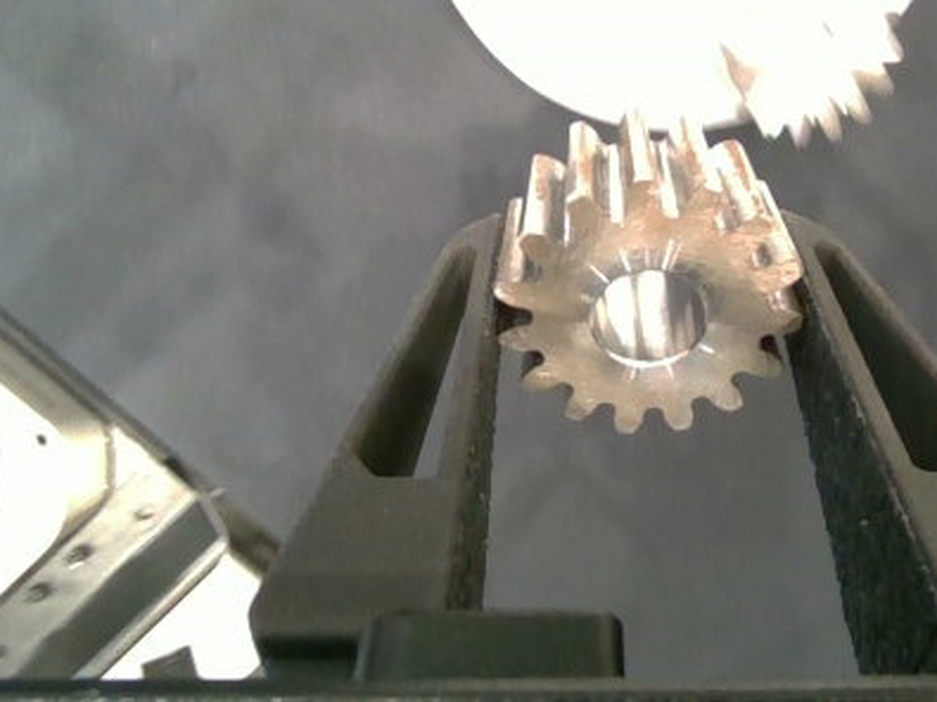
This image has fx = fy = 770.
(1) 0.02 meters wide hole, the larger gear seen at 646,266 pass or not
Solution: no
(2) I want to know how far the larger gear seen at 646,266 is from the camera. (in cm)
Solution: Close to 10.2 centimeters.
